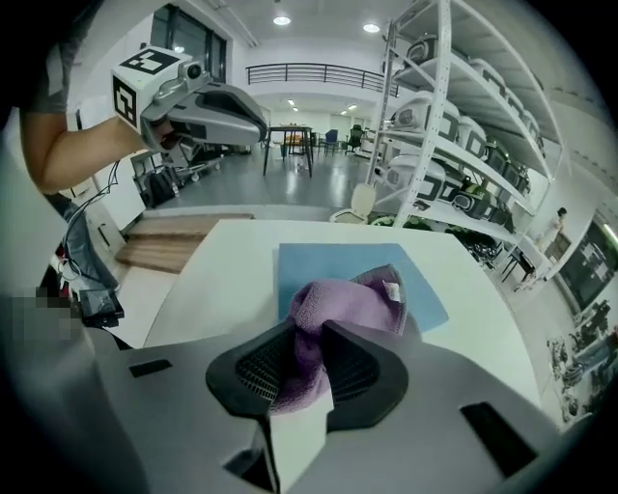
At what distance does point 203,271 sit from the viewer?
189 mm

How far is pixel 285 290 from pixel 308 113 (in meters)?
6.82

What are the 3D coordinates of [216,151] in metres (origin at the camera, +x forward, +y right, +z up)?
(3.579, -2.820, 2.957)

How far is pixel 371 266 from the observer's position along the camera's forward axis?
205 millimetres

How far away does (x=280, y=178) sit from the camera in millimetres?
2034

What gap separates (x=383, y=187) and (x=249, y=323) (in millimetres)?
1179

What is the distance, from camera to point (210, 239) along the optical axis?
0.793ft

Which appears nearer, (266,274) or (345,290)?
(345,290)

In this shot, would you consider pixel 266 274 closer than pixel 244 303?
No

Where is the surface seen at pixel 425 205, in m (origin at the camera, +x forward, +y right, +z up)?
(0.672, 0.660, 0.234)

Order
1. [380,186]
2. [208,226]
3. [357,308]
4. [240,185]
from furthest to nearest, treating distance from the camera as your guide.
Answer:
1. [240,185]
2. [208,226]
3. [380,186]
4. [357,308]

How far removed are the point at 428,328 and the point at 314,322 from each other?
162mm

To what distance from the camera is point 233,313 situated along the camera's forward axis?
0.15m

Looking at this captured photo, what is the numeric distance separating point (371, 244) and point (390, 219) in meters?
0.96

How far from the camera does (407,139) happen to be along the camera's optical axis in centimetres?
73.5

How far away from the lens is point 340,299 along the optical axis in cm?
11.3

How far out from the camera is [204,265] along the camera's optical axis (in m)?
0.20

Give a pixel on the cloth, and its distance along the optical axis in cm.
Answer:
[344,304], 11.2 cm
